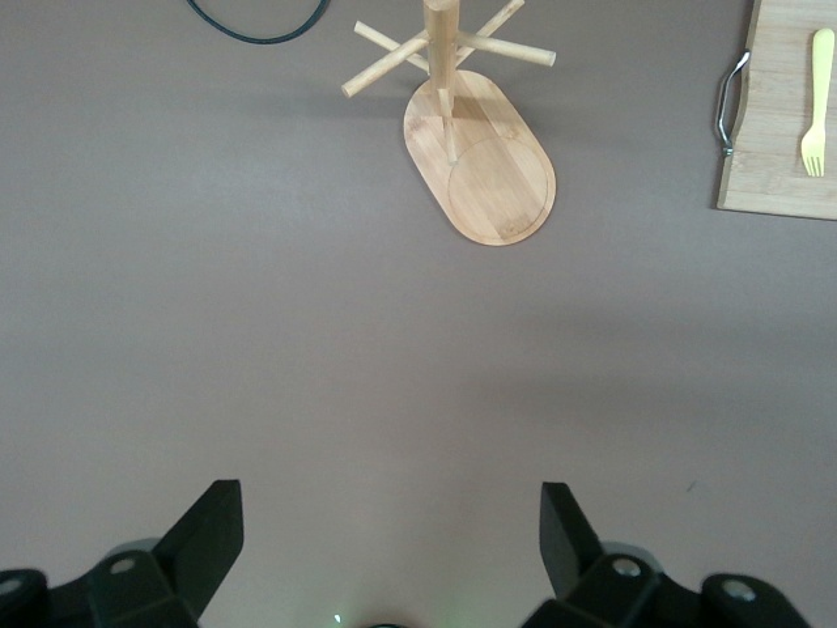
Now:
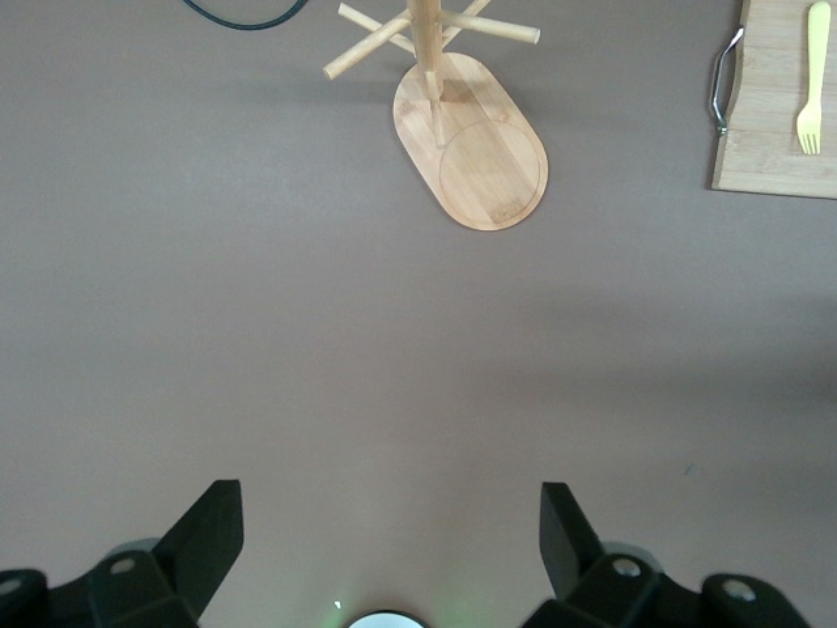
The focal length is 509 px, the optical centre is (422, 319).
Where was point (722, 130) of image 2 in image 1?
[728, 151]
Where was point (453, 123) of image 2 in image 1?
[463, 139]
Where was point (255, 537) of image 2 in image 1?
[253, 545]
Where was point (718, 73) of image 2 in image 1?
[724, 96]
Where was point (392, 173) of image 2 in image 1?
[402, 187]
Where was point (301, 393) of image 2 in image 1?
[305, 404]
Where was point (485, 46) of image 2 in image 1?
[498, 65]
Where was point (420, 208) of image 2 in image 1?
[428, 222]
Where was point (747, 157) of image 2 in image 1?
[752, 178]
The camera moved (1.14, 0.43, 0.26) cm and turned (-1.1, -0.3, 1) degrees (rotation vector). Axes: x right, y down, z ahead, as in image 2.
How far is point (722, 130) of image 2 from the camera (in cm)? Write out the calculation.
Same point in image 1: (728, 151)
Lens distortion: small
With the camera's turn undone = (728, 151) rotated by (1.1, 0.3, -1) degrees = (731, 134)
Parallax in x = 731 - 722 = 9 px, too small to triangulate
Depth ≈ 58.1 cm
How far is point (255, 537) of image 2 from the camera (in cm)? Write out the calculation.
Same point in image 1: (253, 545)
Lens distortion: small
With the camera's turn undone = (253, 545) rotated by (1.1, 0.3, -1) degrees = (261, 536)
Parallax in x = 261 - 255 = 6 px, too small to triangulate
Depth ≈ 70.5 cm
